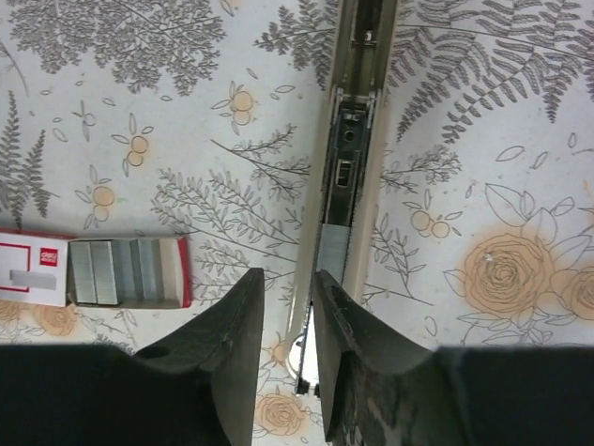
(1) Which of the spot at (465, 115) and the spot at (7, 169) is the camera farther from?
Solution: spot at (7, 169)
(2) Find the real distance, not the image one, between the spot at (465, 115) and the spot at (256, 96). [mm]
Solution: 99
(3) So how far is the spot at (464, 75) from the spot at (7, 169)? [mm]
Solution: 249
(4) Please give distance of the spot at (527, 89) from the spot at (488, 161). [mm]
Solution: 34
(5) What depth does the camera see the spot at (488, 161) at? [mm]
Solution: 189
